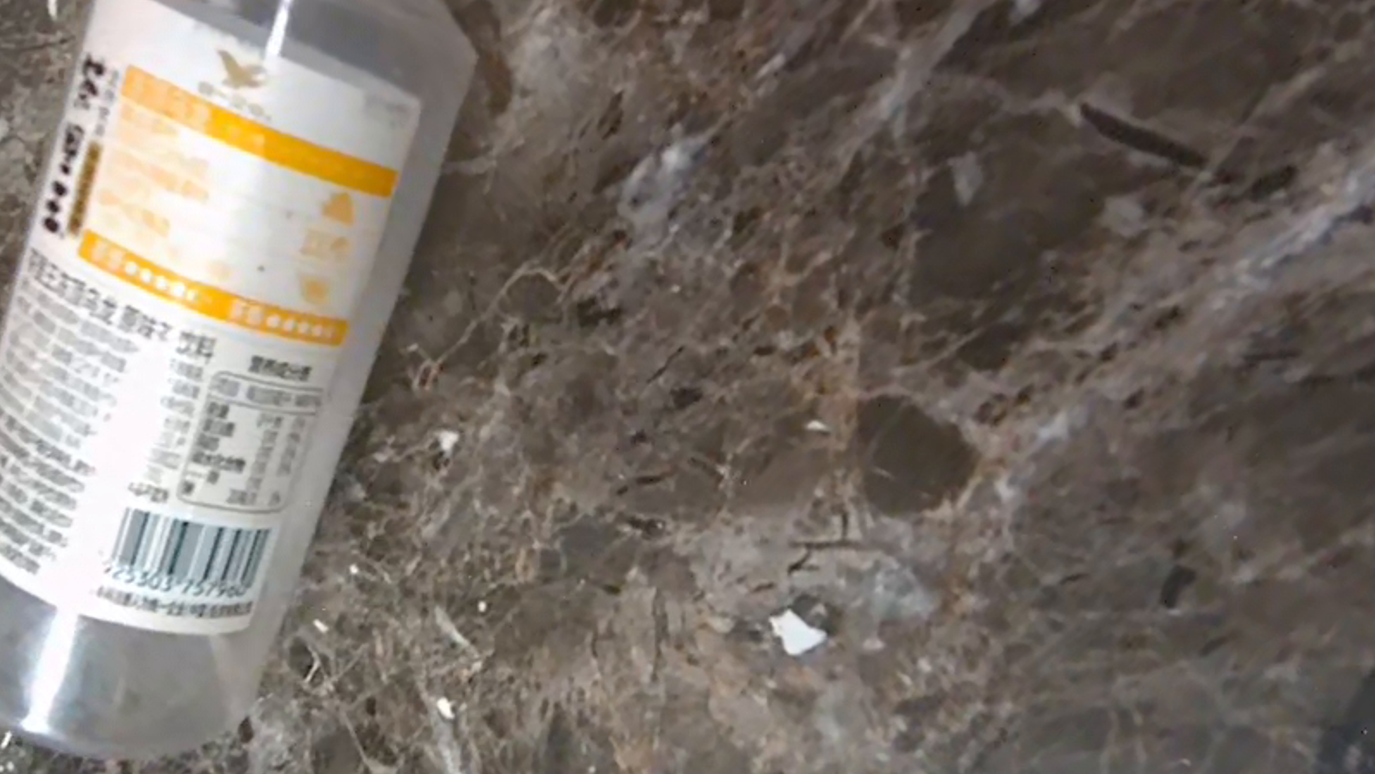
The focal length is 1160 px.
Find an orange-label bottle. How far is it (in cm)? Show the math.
Pixel: (207, 240)
Opposite edges: (39, 189), (403, 286)
Size in pixels = √((403 − 39)² + (286 − 189)²) = 377 px
Real size ≈ 5.5 cm
Depth = focal length × real size / size in pixels = 1160 × 5.5 / 377 = 16.9 cm
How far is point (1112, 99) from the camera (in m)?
0.152
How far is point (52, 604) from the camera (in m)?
0.176
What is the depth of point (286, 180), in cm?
16.2
